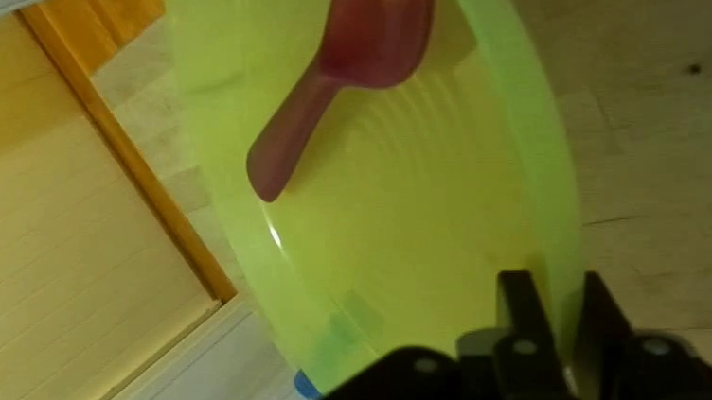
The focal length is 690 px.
<question>Which is at less depth: point (451, 201) or point (365, 348)?</question>
<answer>Point (451, 201)</answer>
<question>Camera-to-translucent yellow-green plate at (435, 194) range? No need to be exact.</question>
<answer>245 mm</answer>
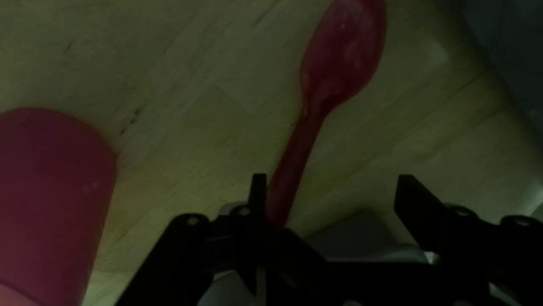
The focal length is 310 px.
<question>Which is at less depth: the pink cup at (47, 191) or point (357, 66)?</question>
<answer>The pink cup at (47, 191)</answer>
<question>Camera-to-red spoon at (346, 51) range? No need to be exact.</question>
<answer>131 mm</answer>
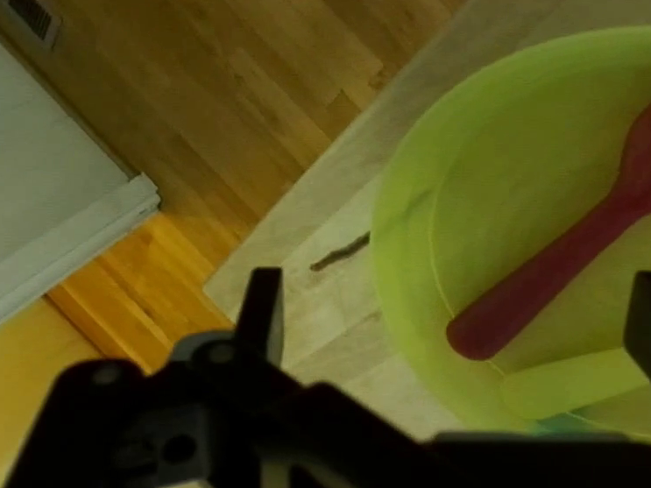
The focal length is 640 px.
<question>Which is at less depth: the yellow dish at (404, 265) or point (20, 398)?</question>
<answer>The yellow dish at (404, 265)</answer>
<question>Camera-to-red spoon at (621, 208) range? No need to be exact.</question>
<answer>207 mm</answer>
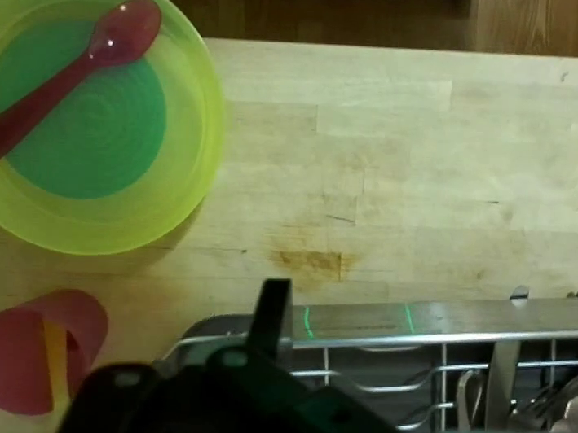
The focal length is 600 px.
<question>Which is at less depth: point (297, 131) or the rack at (381, 318)?</question>
<answer>The rack at (381, 318)</answer>
<question>Camera-to-point (111, 219) range? No need to be exact.</question>
<answer>425 mm</answer>
